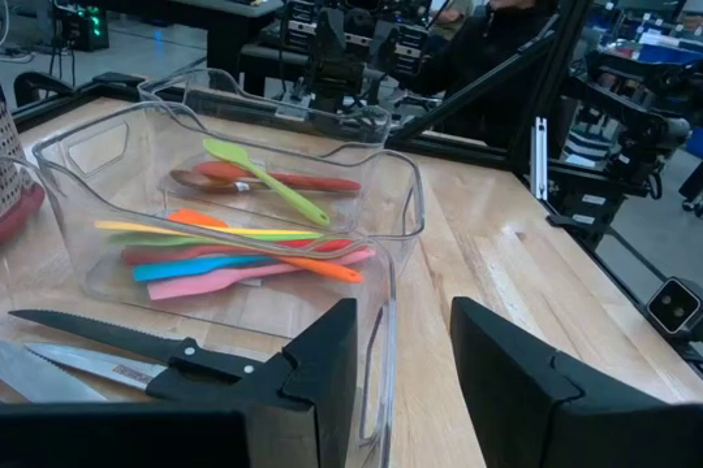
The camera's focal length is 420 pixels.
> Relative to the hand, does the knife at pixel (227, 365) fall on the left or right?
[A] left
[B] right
A
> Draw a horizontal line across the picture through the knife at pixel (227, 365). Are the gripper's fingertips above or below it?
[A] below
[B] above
B
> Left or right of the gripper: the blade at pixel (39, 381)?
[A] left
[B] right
A
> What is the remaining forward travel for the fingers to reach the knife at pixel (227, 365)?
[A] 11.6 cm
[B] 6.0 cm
A
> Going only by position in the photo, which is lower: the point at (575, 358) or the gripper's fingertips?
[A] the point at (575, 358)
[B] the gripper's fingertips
A
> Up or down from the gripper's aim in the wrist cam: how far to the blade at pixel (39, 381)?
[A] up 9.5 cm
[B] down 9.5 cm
B
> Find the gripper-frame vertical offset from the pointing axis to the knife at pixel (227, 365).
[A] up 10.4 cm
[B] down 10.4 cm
B
